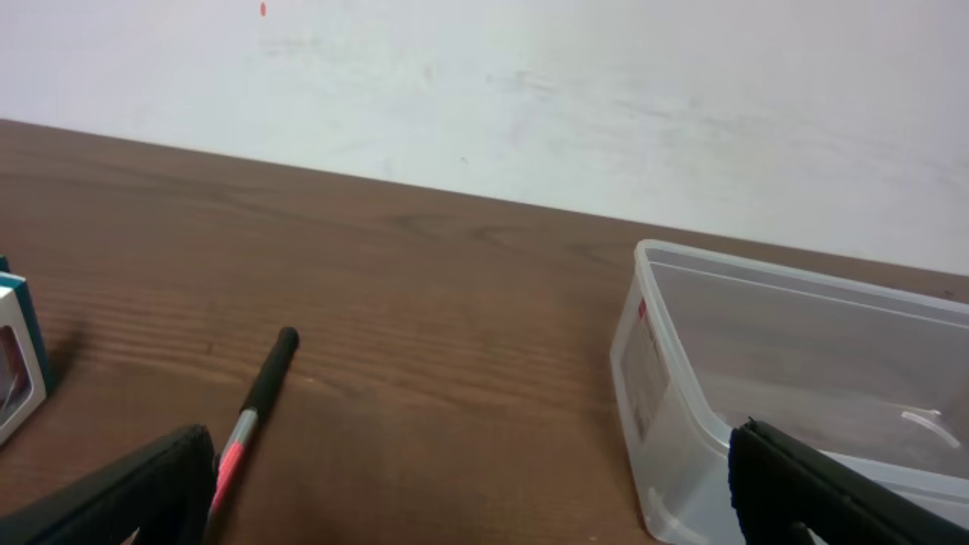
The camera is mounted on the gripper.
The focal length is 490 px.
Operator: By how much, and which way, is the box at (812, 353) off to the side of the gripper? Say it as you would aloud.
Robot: right by ten inches
